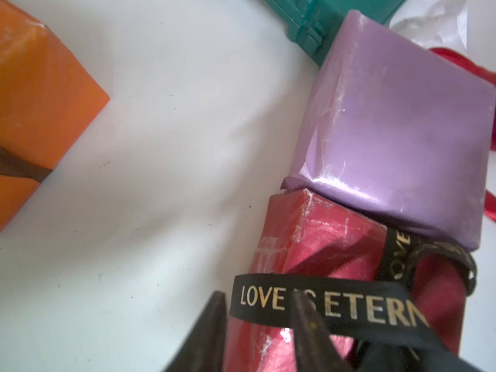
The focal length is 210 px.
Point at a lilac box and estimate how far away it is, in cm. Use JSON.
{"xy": [395, 138], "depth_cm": 14.8}
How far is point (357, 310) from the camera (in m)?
0.095
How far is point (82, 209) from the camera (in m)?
0.173
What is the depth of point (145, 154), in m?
0.188
